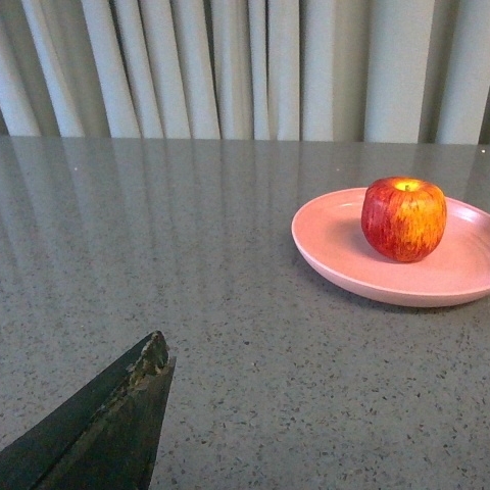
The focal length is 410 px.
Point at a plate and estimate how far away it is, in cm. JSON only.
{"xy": [326, 239], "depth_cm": 37.9}
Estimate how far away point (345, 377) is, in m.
0.244
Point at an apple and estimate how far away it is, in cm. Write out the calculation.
Position in the image: (404, 218)
Edge pixels: (361, 219), (446, 219)
Size in the image = 446 − 361 = 85 px
True size ≈ 6.9 cm
Depth = focal length × true size ÷ size in the image = 410 × 6.9 ÷ 85 = 33.3 cm
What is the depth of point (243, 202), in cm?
47.5
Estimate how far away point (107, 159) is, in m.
0.606
